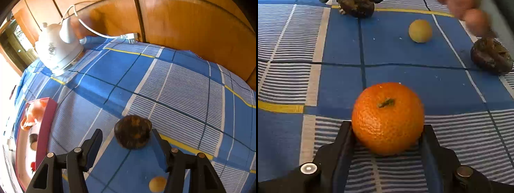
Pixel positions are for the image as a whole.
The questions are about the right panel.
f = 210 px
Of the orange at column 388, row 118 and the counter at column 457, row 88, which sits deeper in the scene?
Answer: Between the orange at column 388, row 118 and the counter at column 457, row 88, the one lying at greater depth is the counter.
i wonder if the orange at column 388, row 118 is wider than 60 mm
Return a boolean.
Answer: false
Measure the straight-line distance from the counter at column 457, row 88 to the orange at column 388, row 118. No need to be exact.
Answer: The vector from the counter at column 457, row 88 to the orange at column 388, row 118 has a length of 4 in.
